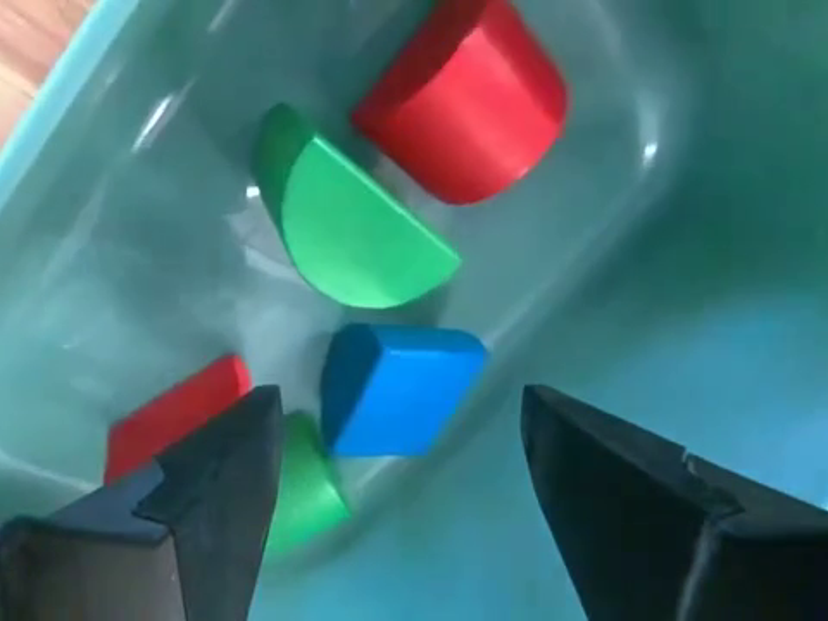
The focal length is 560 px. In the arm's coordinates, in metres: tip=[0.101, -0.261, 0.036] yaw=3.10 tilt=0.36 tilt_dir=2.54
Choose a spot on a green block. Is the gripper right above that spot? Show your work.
Green block: at (373, 259)
Going straight down, the gripper lands at: (364, 331)
Error right in the image ≈ -0.003 m
Error up in the image ≈ 0.026 m
Image right, in the arm's axes = (cos(yaw), sin(yaw)) = (cos(3.10), sin(3.10)) = (-0.999, 0.042)
Image up, in the arm's axes = (-sin(yaw), cos(yaw)) = (-0.042, -0.999)
Move = error right × image right + error up × image up = -0.003 × (-0.999, 0.042) + 0.026 × (-0.042, -0.999) = (0.002, -0.026) m
Target = tip + move = (0.101, -0.261) + (0.002, -0.026) = (0.103, -0.287) m
Distance to move = √(0.002² + (-0.026)²) = 0.026 m
Lined up (within 0.02 m)? 0.026 ≥ 0.02, so no
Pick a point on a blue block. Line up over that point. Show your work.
Blue block: at (401, 370)
Going straight down, the gripper lands at: (364, 331)
Error right in the image ≈ 0.007 m
Error up in the image ≈ -0.010 m
Image right, in the arm's axes = (cos(yaw), sin(yaw)) = (cos(3.10), sin(3.10)) = (-0.999, 0.042)
Image up, in the arm's axes = (-sin(yaw), cos(yaw)) = (-0.042, -0.999)
Move = error right × image right + error up × image up = 0.007 × (-0.999, 0.042) + (-0.010) × (-0.042, -0.999) = (-0.007, 0.010) m
Target = tip + move = (0.101, -0.261) + (-0.007, 0.010) = (0.094, -0.251) m
Distance to move = √((-0.007)² + 0.010²) = 0.012 m
Lined up before the move (within 0.02 m)? 0.012 < 0.02, so yes
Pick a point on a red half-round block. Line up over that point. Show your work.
Red half-round block: at (461, 111)
Going straight down, the gripper lands at: (364, 331)
Error right in the image ≈ 0.016 m
Error up in the image ≈ 0.051 m
Image right, in the arm's axes = (cos(yaw), sin(yaw)) = (cos(3.10), sin(3.10)) = (-0.999, 0.042)
Image up, in the arm's axes = (-sin(yaw), cos(yaw)) = (-0.042, -0.999)
Move = error right × image right + error up × image up = 0.016 × (-0.999, 0.042) + 0.051 × (-0.042, -0.999) = (-0.018, -0.050) m
Target = tip + move = (0.101, -0.261) + (-0.018, -0.050) = (0.083, -0.311) m
Distance to move = √((-0.018)² + (-0.050)²) = 0.053 m
Lined up before the move (within 0.02 m)? 0.053 ≥ 0.02, so no
